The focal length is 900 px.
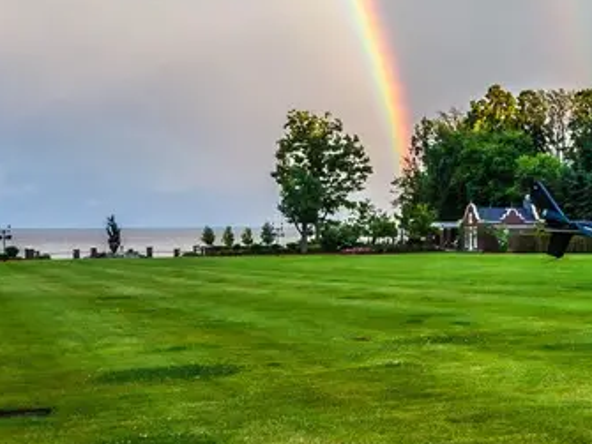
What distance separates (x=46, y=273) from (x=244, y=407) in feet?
118

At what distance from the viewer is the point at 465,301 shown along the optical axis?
20398 millimetres

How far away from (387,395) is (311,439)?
195cm

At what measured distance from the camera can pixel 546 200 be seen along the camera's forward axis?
102ft

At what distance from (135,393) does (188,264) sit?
1742 inches

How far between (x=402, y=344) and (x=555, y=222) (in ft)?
60.3

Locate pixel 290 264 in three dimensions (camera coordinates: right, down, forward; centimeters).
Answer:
(-21, 236, 4897)

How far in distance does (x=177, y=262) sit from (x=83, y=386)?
48.0m

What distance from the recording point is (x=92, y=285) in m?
30.3

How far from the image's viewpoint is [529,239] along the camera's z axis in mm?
78017

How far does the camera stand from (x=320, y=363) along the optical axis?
11231 mm

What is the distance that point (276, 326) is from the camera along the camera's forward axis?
51.5 feet

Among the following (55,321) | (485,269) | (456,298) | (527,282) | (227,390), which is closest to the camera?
(227,390)

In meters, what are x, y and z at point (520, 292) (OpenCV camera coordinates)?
(5.82, 1.85, 22.88)

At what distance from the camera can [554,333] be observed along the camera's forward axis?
13.6 metres

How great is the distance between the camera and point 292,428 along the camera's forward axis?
7.59 m

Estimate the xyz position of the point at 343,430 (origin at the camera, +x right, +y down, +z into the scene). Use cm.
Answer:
(41, 175, 746)

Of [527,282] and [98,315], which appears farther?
[527,282]

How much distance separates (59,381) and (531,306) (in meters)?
11.1

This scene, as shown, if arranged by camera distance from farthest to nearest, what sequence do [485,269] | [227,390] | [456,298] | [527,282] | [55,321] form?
1. [485,269]
2. [527,282]
3. [456,298]
4. [55,321]
5. [227,390]

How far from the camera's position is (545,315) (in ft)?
54.1

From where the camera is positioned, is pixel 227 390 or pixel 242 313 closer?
pixel 227 390

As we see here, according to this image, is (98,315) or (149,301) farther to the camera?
(149,301)
